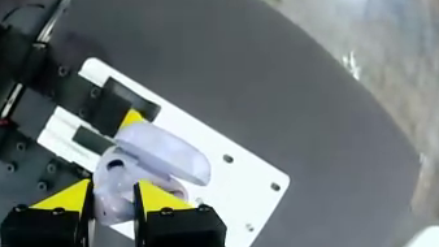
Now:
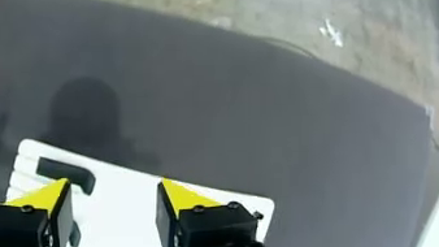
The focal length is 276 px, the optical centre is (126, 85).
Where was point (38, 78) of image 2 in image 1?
[117, 6]
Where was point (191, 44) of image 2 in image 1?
[258, 22]
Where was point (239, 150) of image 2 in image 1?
[274, 123]
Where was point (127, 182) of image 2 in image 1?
[178, 120]
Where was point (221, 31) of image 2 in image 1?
[278, 17]
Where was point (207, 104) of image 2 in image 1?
[259, 76]
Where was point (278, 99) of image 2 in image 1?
[313, 92]
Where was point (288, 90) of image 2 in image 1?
[322, 88]
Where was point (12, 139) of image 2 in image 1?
[76, 55]
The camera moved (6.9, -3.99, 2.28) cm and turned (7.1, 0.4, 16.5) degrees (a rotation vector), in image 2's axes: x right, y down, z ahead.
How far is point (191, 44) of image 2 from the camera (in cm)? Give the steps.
Same point in image 1: (258, 22)
Lens distortion: too large to triangulate
Depth by eye ≈ 31.2 cm
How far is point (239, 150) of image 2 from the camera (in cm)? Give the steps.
Same point in image 1: (274, 123)
Lens distortion: too large to triangulate
Depth by eye ≈ 28.1 cm
